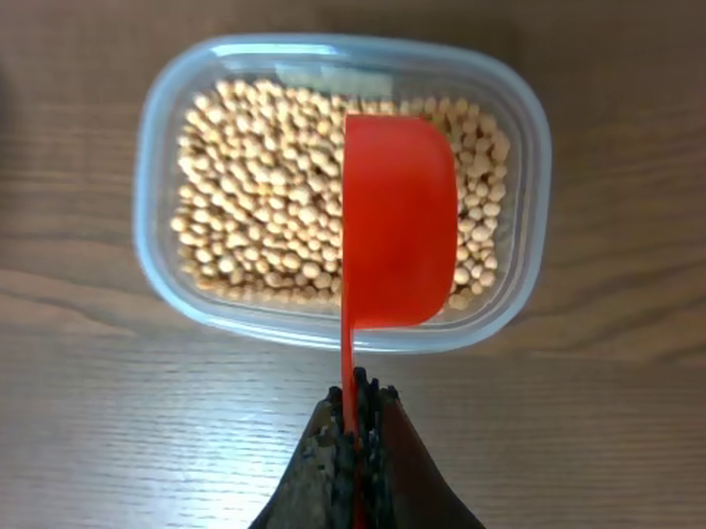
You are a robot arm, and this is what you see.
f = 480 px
| the spot at pixel 69,113 range from camera | 257mm. |
| Distance (the spot at pixel 147,341, the spot at pixel 115,384) | 32mm. |
| the spot at pixel 12,435 camera depth | 271mm. |
| farther one between the spot at pixel 249,137 and the spot at pixel 612,215 | The spot at pixel 612,215. |
| lens-to-spot at pixel 115,384 distance | 267mm. |
| the spot at pixel 644,22 z distance from camera | 246mm. |
| depth reading for the spot at pixel 147,341 | 264mm. |
| the spot at pixel 249,137–the spot at pixel 612,215 distance | 189mm. |
